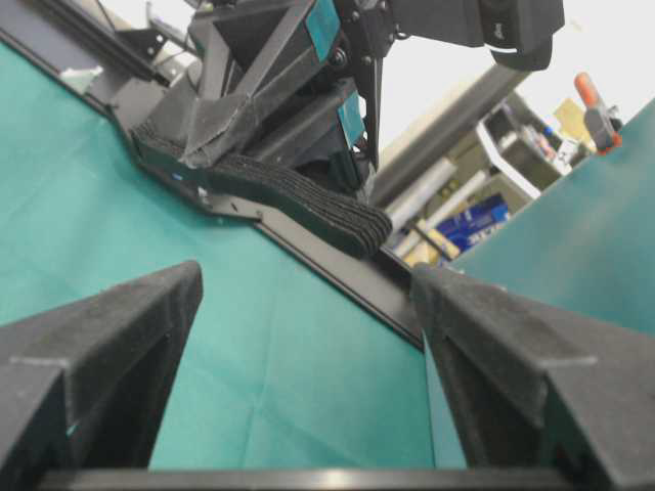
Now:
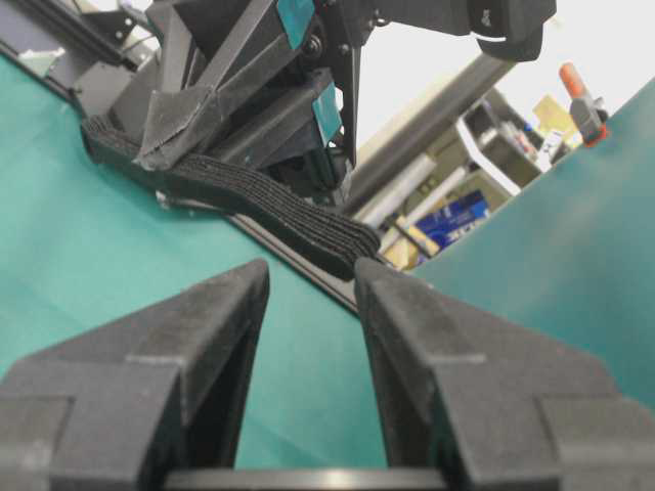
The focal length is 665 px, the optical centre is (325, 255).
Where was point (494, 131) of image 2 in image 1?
[514, 135]
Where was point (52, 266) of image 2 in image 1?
[95, 272]
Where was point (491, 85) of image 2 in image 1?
[511, 90]
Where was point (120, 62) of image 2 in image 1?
[152, 78]
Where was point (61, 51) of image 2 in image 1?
[99, 69]
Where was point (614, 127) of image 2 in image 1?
[627, 135]
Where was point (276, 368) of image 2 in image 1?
[302, 368]
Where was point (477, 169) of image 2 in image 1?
[497, 172]
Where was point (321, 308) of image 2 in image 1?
[344, 311]
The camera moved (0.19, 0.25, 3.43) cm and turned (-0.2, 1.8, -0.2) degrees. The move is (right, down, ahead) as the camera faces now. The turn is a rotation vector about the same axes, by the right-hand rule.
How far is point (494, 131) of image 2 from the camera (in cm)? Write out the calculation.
Same point in image 1: (514, 135)
Lens distortion: small
Without the rotation = (514, 135) rotated by (0.2, -1.8, 0.2) degrees = (492, 134)
Disparity in y = 134 - 131 = 3 px, too small to triangulate
Depth ≈ 240.9 cm
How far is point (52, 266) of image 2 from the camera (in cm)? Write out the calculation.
Same point in image 1: (95, 272)
Lens distortion: small
Without the rotation = (95, 272) rotated by (0.2, -1.8, 0.2) degrees = (71, 269)
Disparity in x = 71 - 52 = 19 px
Pixels from centre = 71 - 325 = -254 px
Depth = (focal length × move right - pixels from centre × move ahead) / disparity = (665 × 0.19 - (-254) × 3.43) / 19 = (126.35 - (-871.22)) / 19 = 997.57 / 19 = 52.5 cm
